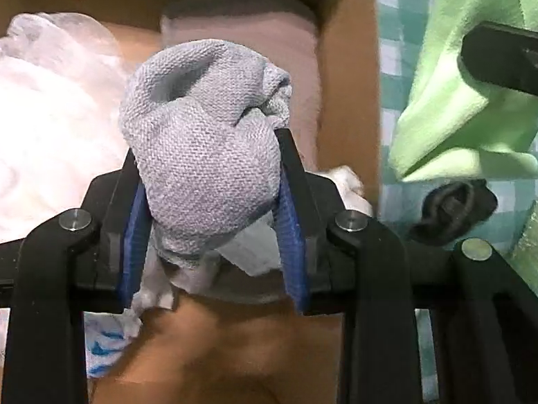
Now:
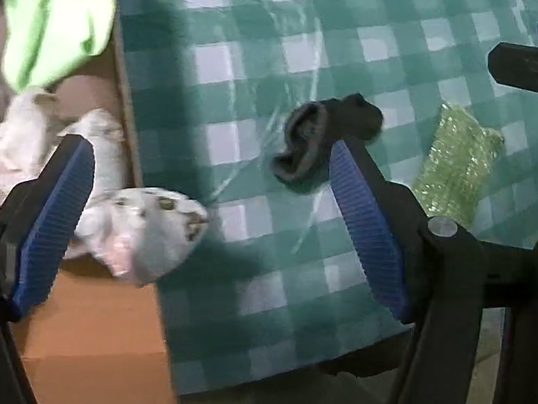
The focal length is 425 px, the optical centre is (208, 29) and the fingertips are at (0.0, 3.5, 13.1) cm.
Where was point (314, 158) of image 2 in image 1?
[455, 231]
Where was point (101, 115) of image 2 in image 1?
[351, 173]
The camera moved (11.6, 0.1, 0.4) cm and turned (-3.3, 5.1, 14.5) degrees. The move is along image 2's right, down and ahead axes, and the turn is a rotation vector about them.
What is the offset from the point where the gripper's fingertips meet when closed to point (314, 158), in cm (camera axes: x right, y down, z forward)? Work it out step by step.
Same point in image 1: (455, 231)
Lens distortion: too large to triangulate
Depth ≈ 26.5 cm
Right of the camera ≈ 7.0 cm
Down from the camera ≈ 8.4 cm
From the fingertips = (right, down, depth) − fingertips = (7.0, 8.4, 26.5) − (0.0, 3.5, 13.1) = (7.0, 4.9, 13.4) cm
Would closing now pinch that exact spot? no
